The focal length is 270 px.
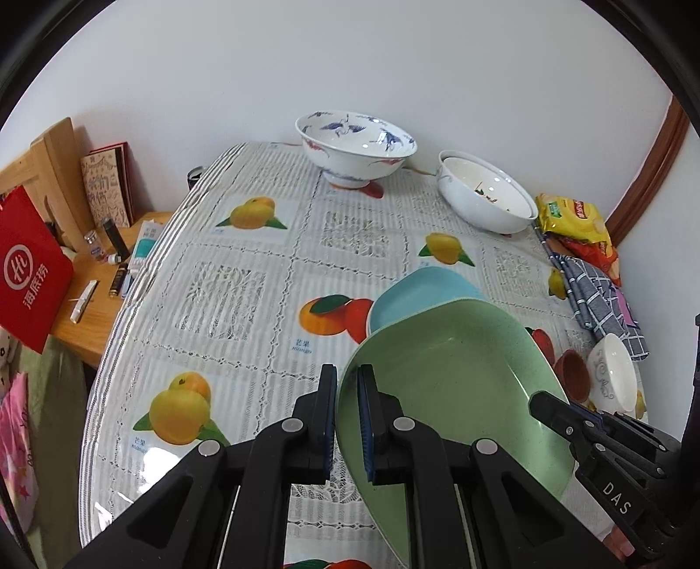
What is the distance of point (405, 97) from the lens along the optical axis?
0.361 metres

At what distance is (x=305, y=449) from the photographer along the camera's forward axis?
7.1 centimetres

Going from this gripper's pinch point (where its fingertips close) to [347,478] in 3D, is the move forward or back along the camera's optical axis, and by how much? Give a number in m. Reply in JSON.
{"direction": "forward", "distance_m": 0.045}

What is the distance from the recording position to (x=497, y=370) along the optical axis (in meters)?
0.150

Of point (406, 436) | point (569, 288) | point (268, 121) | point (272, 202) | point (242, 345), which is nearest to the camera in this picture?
point (406, 436)

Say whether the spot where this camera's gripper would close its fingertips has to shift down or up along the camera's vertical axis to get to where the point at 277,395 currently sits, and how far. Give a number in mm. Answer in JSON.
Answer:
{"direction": "down", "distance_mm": 38}

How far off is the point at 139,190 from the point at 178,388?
0.597m

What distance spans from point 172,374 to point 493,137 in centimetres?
62.1

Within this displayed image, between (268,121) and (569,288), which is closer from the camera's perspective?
(569,288)

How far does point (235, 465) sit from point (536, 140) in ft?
2.152

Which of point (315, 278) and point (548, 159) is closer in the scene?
point (315, 278)

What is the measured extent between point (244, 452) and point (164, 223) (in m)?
0.635

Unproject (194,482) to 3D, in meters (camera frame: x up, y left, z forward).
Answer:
(-0.045, 0.038, 0.049)

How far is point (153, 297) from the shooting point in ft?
0.731

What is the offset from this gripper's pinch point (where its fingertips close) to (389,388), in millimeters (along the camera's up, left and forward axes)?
(-9, -23, 4)

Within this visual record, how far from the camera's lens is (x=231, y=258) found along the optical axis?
267 mm

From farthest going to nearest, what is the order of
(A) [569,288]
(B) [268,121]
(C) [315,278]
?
(B) [268,121] → (A) [569,288] → (C) [315,278]

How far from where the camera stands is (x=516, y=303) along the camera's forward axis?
313 millimetres

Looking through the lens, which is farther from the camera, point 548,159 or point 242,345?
point 548,159

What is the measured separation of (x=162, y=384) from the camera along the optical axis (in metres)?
0.183

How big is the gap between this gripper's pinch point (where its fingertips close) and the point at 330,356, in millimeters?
102

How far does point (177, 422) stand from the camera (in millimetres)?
170

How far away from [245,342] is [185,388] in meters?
0.067

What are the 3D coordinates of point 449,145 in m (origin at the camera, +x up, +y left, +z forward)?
(0.308, -0.201, 0.427)

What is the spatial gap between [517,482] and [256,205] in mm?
360

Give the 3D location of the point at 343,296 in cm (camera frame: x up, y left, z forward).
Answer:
(0.8, 0.3, 26.7)

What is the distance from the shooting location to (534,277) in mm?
355
